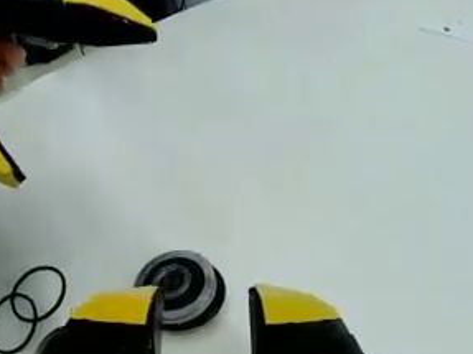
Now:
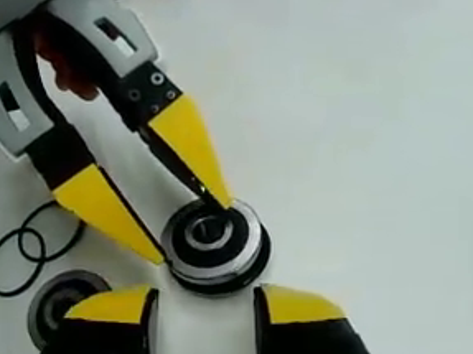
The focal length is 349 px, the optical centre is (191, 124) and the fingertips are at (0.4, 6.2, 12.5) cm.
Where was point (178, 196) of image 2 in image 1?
[149, 248]
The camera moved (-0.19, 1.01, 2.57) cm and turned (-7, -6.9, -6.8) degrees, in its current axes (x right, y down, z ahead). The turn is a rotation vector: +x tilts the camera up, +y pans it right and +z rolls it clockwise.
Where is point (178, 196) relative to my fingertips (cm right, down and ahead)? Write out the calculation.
Match in image 1: (149, 248)
Lens distortion: small
Without the rotation = (149, 248) rotated by (7, 6.9, 6.8) degrees = (181, 198)
Parallax in x = 181 - 178 = 3 px, too small to triangulate
Depth ≈ 18.2 cm
Right of the camera = (x - centre x) × depth / focal length = (178 - 191) × 18.2 / 349 = -0.7 cm
Down from the camera = (y - centre y) × depth / focal length = (196 - 124) × 18.2 / 349 = 3.8 cm
From the fingertips = (right, down, depth) - fingertips = (-0.7, 3.8, 18.2) - (0.4, 6.2, 12.5) = (-1.1, -2.4, 5.7) cm
Is that point where the fingertips would close? no
